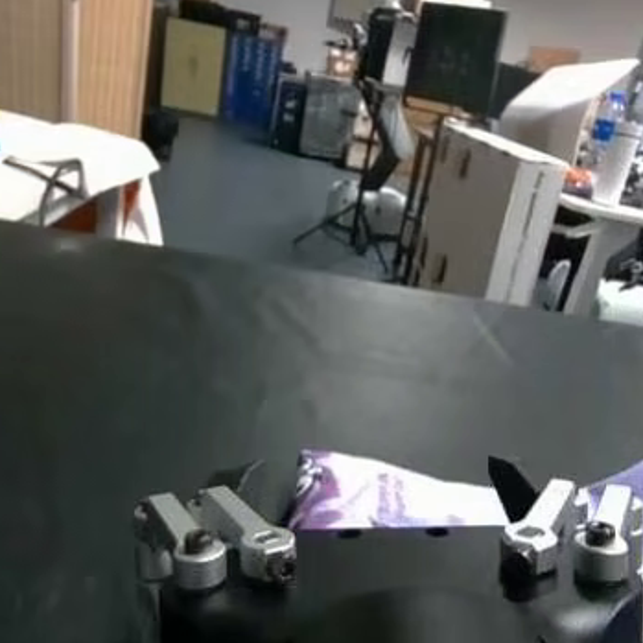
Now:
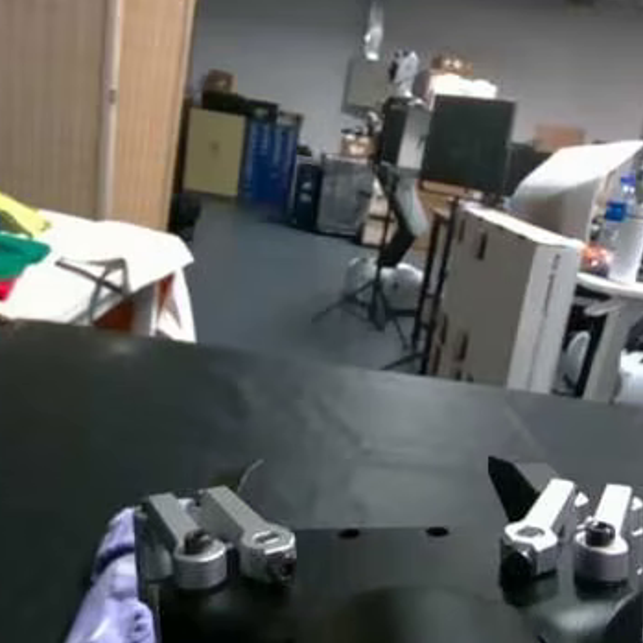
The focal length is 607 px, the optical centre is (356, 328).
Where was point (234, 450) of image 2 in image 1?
[184, 350]
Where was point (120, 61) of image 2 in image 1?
out of view
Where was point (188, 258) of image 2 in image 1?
[155, 166]
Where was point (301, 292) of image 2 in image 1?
[281, 214]
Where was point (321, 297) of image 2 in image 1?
[302, 220]
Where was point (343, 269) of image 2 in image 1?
[325, 193]
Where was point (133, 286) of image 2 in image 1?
[91, 190]
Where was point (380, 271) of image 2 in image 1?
[362, 195]
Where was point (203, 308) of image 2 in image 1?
[177, 225]
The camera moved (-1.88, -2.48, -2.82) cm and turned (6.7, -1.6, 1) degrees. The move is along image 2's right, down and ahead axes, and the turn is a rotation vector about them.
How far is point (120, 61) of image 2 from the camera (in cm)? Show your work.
Same point in image 1: out of view, so can't triangulate
Estimated depth ≈ 193.1 cm
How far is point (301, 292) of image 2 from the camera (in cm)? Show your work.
Same point in image 1: (281, 214)
Lens distortion: small
Without the rotation = (281, 214) rotated by (-6.7, 1.6, -1) degrees = (298, 288)
Disparity in y = 288 − 292 = -4 px, too small to triangulate
Estimated depth ≈ 397.5 cm
